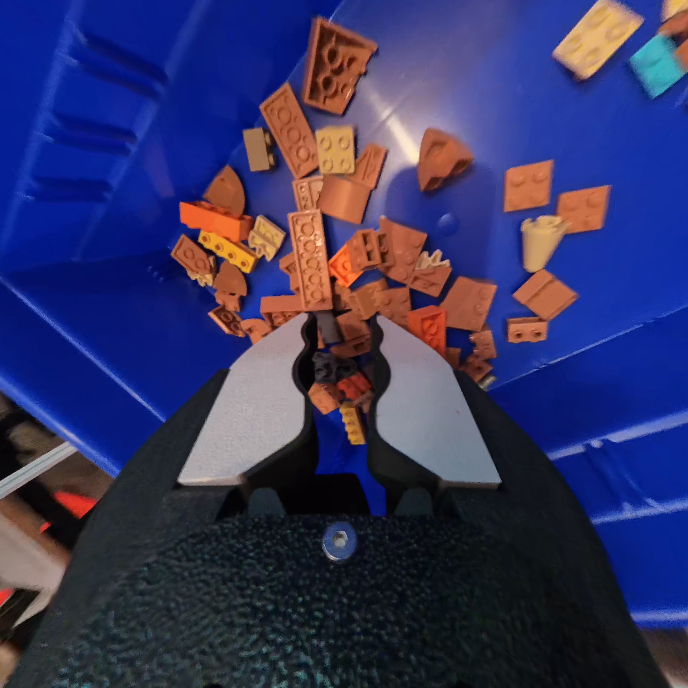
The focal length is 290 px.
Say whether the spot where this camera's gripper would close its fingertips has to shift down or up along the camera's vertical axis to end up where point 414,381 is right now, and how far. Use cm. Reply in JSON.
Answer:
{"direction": "down", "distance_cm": 2.3}

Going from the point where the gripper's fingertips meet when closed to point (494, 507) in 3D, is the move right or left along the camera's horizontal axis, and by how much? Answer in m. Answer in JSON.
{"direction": "right", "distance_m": 0.031}

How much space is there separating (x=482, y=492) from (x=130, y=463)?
0.252 feet

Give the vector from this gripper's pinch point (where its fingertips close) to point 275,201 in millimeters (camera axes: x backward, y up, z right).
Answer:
(-5, 62, -35)

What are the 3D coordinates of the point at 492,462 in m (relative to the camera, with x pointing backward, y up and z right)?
(-0.066, -0.027, 0.034)

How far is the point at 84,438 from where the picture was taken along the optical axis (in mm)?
107

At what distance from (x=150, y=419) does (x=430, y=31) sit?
189mm

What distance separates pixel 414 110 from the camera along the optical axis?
119 millimetres

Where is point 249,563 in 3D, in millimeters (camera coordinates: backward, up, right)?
(-46, -35, -15)

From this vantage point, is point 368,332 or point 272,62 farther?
point 368,332

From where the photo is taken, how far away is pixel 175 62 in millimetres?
89

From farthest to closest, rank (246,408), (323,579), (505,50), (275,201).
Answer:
1. (275,201)
2. (505,50)
3. (246,408)
4. (323,579)

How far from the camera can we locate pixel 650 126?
105 millimetres

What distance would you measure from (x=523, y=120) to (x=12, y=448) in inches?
69.68

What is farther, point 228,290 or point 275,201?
point 228,290

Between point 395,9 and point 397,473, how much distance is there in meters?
0.16

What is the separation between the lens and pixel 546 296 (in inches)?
5.27

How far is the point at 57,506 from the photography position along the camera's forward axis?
1096mm

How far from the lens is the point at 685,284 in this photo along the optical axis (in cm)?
12.4

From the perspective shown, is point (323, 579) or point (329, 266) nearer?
point (323, 579)

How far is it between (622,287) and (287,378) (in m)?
0.15

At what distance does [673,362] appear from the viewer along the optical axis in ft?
0.38

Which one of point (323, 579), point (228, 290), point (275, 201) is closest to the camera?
point (323, 579)

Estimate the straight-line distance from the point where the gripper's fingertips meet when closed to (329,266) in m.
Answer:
0.03

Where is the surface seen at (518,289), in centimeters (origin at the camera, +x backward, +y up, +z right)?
(-14.0, 2.6, 8.5)

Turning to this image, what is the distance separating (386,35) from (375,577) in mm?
168

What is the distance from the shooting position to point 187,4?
0.08 m
